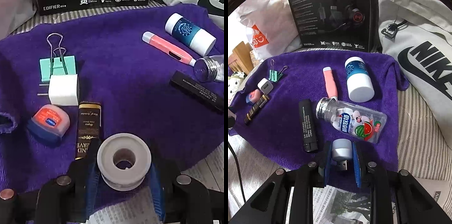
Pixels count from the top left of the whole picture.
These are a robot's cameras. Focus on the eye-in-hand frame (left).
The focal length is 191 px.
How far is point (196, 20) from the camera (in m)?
0.289
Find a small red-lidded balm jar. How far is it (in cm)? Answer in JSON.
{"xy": [49, 124], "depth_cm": 15.9}
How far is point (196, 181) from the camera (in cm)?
7.4
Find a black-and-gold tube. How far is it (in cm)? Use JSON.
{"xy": [88, 125], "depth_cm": 17.3}
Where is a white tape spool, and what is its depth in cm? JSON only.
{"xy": [124, 159], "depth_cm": 10.2}
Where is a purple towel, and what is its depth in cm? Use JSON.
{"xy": [126, 54], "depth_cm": 24.7}
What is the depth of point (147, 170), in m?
0.093
